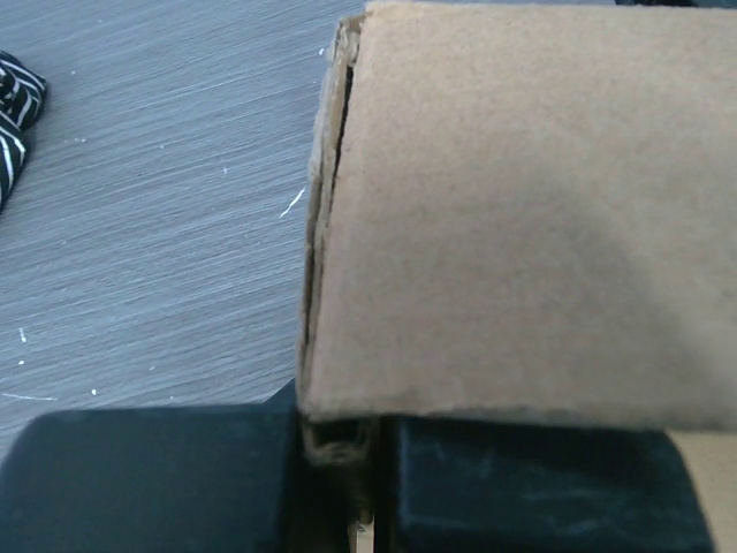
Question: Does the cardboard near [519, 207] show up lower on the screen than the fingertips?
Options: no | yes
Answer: no

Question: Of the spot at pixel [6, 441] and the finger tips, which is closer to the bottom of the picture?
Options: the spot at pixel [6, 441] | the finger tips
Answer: the spot at pixel [6, 441]

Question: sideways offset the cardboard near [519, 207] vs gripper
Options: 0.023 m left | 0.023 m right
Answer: 0.023 m right

